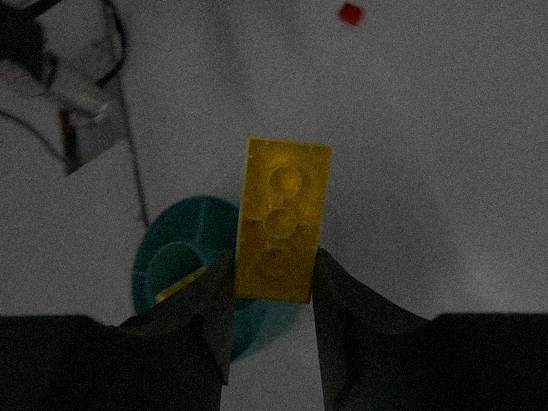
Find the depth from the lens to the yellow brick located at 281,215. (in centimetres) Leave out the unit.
12.9
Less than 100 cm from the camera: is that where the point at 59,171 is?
yes
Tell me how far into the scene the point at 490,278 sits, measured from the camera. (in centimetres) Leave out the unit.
28.0
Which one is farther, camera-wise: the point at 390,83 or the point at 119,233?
point at 119,233
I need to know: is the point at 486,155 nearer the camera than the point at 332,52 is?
yes
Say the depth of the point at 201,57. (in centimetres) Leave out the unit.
45.4
